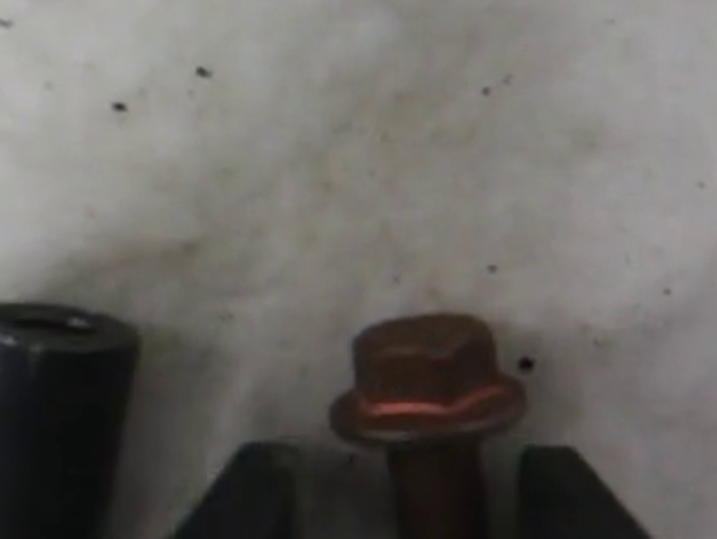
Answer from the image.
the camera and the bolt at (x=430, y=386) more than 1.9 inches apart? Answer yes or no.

yes

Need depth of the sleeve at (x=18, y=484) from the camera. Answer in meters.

0.106 meters

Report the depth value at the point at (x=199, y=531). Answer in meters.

0.095 meters

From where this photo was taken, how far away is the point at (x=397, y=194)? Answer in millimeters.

119 millimeters

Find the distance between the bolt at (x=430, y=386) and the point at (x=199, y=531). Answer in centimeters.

2.6 centimeters

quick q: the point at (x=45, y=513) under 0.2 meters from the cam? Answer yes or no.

yes

